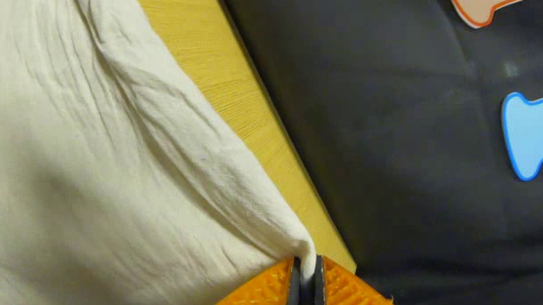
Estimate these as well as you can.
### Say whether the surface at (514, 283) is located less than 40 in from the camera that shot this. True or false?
True

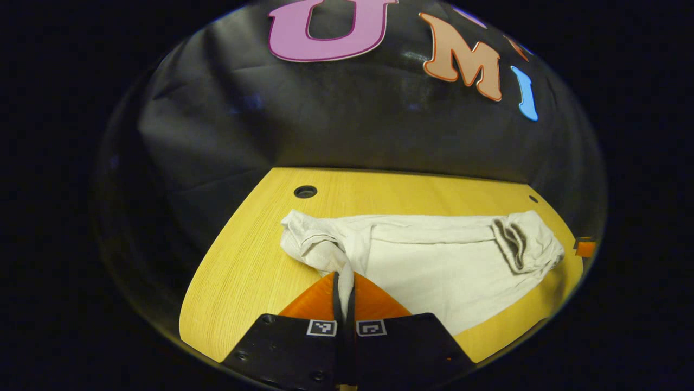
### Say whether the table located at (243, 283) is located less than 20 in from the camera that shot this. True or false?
True

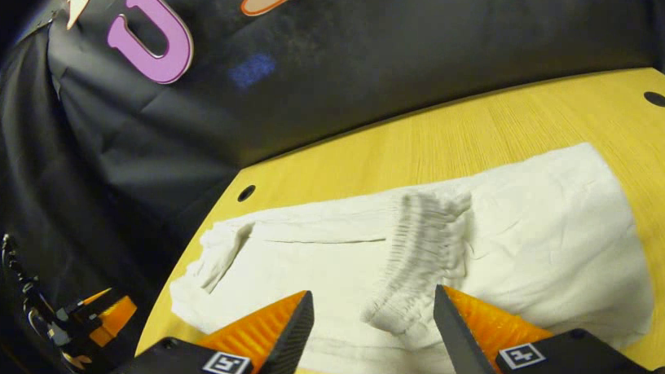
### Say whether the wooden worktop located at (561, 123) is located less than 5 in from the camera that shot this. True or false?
False

